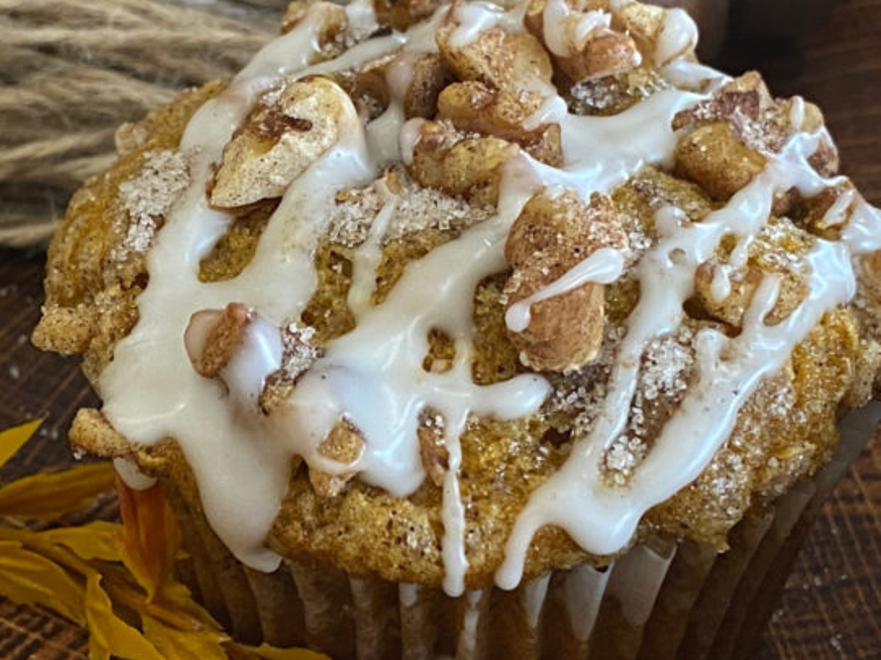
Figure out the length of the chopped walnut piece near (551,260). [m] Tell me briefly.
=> The maximum extent of the chopped walnut piece near (551,260) is roughly 0.015 meters.
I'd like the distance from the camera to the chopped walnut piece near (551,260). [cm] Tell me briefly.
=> The chopped walnut piece near (551,260) sits 19.7 centimeters from the camera.
